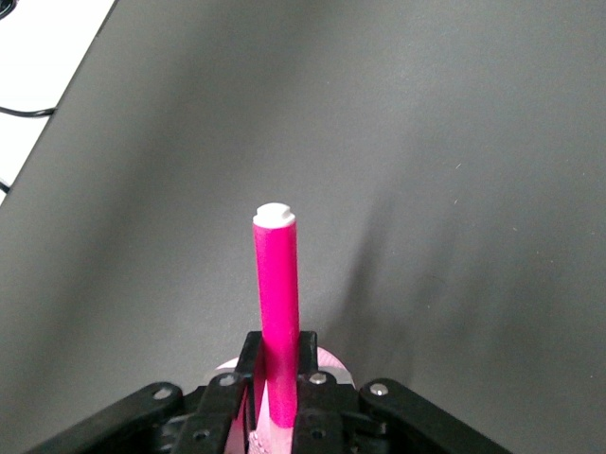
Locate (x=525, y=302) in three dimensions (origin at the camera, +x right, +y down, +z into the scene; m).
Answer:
(0.150, 0.049, 0.249)

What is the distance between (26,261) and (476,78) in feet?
1.329

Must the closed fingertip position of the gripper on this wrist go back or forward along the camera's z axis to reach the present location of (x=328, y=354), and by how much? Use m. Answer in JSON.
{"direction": "forward", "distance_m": 0.087}

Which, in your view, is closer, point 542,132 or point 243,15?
point 542,132

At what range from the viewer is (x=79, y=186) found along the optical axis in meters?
0.322

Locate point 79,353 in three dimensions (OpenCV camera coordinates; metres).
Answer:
(-0.181, 0.098, 0.290)

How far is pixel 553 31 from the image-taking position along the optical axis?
284 millimetres

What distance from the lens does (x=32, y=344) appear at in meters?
0.297

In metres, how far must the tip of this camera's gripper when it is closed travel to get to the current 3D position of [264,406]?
0.041

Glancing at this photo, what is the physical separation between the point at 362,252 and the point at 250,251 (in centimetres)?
8.6

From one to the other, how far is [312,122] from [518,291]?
198 mm

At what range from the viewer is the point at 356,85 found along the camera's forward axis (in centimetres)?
30.1

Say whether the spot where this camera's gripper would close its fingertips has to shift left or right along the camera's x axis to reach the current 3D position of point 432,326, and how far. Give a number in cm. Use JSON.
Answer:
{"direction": "right", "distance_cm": 9.8}

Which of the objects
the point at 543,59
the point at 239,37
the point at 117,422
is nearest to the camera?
the point at 117,422

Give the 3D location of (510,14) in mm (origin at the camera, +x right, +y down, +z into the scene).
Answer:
(165, -174, 292)

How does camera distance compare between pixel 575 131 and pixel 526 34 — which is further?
pixel 526 34

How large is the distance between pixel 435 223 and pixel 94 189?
0.286 meters

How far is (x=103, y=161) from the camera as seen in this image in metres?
0.324

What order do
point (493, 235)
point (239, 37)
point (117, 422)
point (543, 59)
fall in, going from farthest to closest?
point (239, 37)
point (543, 59)
point (493, 235)
point (117, 422)

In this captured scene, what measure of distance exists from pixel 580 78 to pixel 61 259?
44.0 centimetres

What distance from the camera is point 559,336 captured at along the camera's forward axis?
0.241m

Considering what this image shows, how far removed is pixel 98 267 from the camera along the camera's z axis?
30.3 cm

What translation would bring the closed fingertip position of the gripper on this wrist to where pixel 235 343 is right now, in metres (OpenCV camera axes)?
(-0.042, 0.022, 0.109)

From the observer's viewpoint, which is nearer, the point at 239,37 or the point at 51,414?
the point at 51,414

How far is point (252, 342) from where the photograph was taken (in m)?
0.151

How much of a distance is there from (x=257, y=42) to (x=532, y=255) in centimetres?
28.3

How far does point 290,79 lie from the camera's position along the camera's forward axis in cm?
31.1
